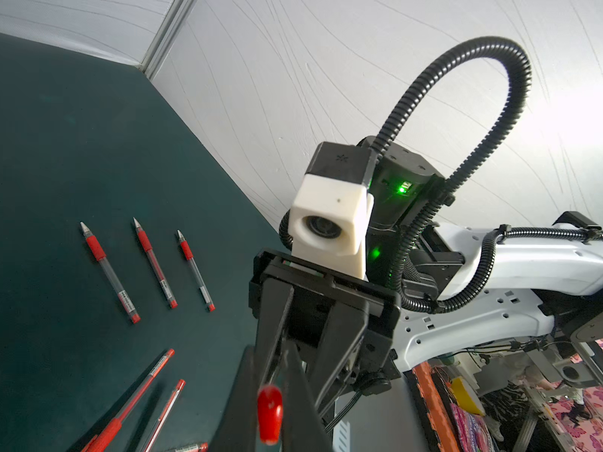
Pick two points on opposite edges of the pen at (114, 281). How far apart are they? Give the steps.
Real span ≈ 13.6 cm
Edge pixels: (81, 222), (137, 322)
Apparent span = √((137 − 81)² + (322 − 222)²) = 115 px
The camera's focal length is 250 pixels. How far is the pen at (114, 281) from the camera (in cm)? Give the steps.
Depth = focal length × real span ÷ apparent span = 250 × 13.6 ÷ 115 = 29.6 cm
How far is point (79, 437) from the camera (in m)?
0.213
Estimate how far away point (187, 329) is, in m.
0.339
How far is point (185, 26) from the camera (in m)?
0.668
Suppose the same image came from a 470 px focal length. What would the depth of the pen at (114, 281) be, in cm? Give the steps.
Depth = focal length × real span ÷ apparent span = 470 × 13.6 ÷ 115 = 55.6 cm
